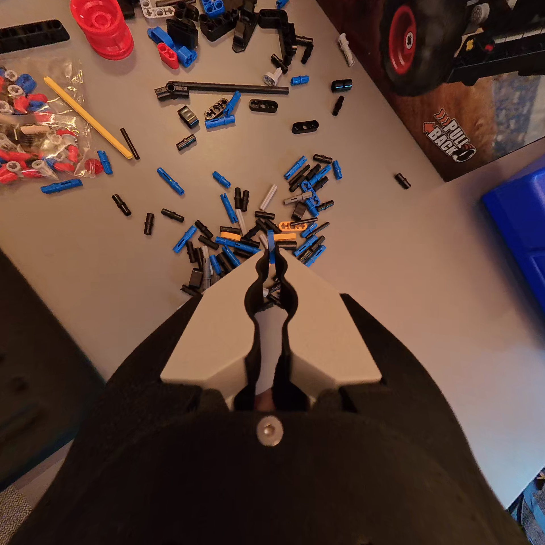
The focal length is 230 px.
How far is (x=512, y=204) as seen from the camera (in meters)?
0.187

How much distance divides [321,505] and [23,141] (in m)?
0.247

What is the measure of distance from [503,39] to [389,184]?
0.097m

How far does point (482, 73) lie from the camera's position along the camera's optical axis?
15.0 centimetres

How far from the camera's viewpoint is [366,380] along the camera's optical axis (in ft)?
0.209

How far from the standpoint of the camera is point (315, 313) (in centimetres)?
8.6

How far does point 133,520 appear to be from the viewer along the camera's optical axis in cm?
3.8

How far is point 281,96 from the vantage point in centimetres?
19.4

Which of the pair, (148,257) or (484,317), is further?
(484,317)

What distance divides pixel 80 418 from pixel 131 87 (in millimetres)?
237

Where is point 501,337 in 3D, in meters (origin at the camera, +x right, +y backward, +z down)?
(0.221, -0.221, 0.063)

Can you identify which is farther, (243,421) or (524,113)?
(524,113)

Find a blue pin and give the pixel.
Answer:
(270, 243)

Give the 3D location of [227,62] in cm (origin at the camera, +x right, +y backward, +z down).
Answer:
(-3.7, -18.7, -17.2)

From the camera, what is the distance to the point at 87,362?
0.524ft

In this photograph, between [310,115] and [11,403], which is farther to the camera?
[310,115]

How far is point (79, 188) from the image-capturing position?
16.6 centimetres

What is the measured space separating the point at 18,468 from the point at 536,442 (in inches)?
16.60
